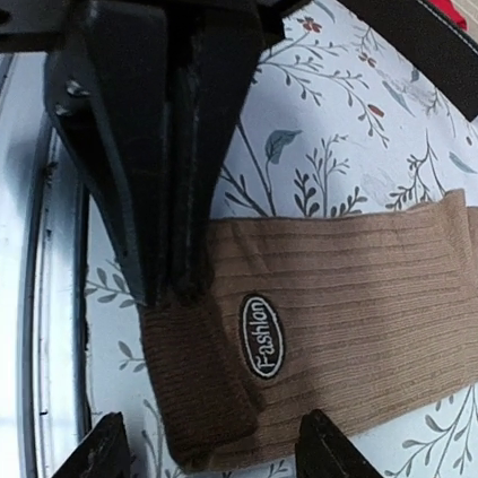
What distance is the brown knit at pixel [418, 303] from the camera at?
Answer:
Around 140 mm
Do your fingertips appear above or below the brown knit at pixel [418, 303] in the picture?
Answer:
Below
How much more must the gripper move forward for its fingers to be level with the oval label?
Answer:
Around 35 mm
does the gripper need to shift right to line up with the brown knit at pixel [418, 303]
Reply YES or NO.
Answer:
YES
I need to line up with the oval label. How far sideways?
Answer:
Right 16 mm
